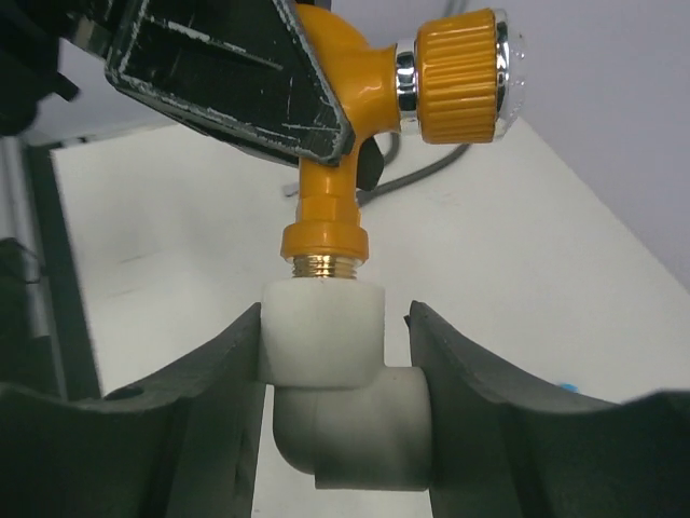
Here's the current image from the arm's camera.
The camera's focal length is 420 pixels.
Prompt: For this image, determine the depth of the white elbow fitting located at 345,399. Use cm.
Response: 10.9

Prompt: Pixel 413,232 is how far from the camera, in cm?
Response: 55.2

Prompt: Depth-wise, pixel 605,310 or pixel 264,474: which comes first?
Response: pixel 264,474

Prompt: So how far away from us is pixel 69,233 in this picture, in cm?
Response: 49.2

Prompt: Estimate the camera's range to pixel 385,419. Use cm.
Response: 10.6

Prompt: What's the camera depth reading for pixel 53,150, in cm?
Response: 56.3

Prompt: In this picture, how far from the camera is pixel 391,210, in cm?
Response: 56.6

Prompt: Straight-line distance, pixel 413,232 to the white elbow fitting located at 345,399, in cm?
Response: 45.8

